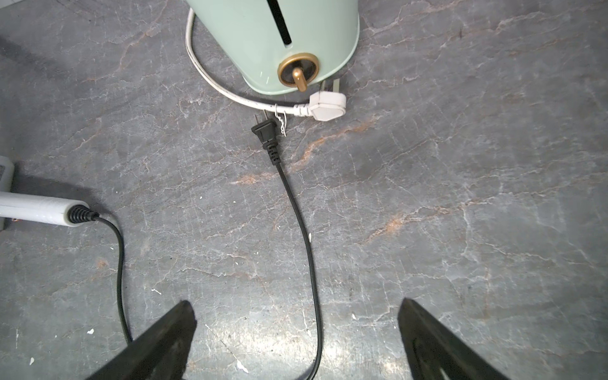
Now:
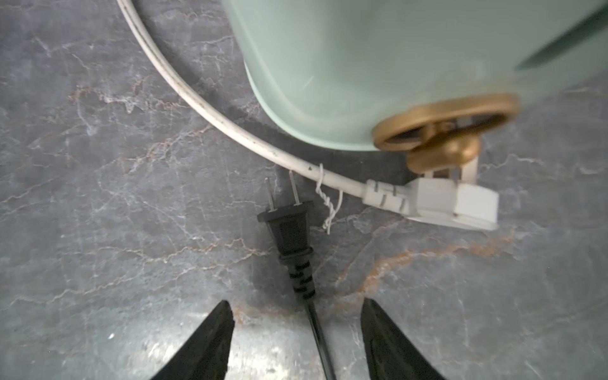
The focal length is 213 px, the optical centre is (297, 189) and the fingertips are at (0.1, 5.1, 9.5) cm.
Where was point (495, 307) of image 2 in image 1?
[368, 154]
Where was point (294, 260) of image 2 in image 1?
[268, 145]
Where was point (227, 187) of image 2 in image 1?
[241, 126]
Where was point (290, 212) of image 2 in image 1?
[262, 124]
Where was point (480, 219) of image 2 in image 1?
[331, 104]
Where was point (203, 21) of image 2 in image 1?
[225, 59]
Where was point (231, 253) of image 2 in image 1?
[245, 153]
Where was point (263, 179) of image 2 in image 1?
[255, 118]
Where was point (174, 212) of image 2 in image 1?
[220, 141]
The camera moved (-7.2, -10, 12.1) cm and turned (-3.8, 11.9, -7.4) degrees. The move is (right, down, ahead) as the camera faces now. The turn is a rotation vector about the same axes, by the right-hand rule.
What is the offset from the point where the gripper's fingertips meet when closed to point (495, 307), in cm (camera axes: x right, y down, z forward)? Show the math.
Same point in image 1: (368, 154)
Lens distortion: small
Corrected for the turn = (368, 154) rotated by (3.8, -11.9, 7.4) degrees = (327, 148)
Disparity in x = 327 − 495 = -168 px
Pixels from centre = 327 − 297 = 30 px
Depth = (focal length × move right − pixels from centre × move ahead) ÷ disparity = (213 × (-7.2) − 30 × 12.1) ÷ (-168) = (-1533.6 − 363) ÷ (-168) = -1896.6 ÷ (-168) = 11.3 cm
Right of the camera ≈ 10.5 cm
Down from the camera ≈ 5.9 cm
From the fingertips = (right, down, depth) − fingertips = (10.5, 5.9, 11.3) − (0.1, 5.1, 9.5) = (10.4, 0.8, 1.8) cm
Between the fingers? no
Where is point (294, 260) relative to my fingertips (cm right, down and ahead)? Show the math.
Same point in image 1: (268, 145)
Lens distortion: small
Corrected for the turn = (268, 145) rotated by (3.8, -11.9, 7.4) degrees = (228, 121)
Disparity in y = 121 − 260 = -139 px
Pixels from centre = 121 − 189 = -68 px
Depth = (focal length × move down − pixels from centre × move ahead) ÷ disparity = (213 × (-10) − (-68) × 12.1) ÷ (-139) = (-2130 − (-822.8)) ÷ (-139) = -1307.2 ÷ (-139) = 9.4 cm
Right of the camera ≈ -0.1 cm
Down from the camera ≈ 2.9 cm
From the fingertips = (right, down, depth) − fingertips = (-0.1, 2.9, 9.4) − (0.1, 5.1, 9.5) = (-0.2, -2.2, -0.1) cm
Between the fingers? no
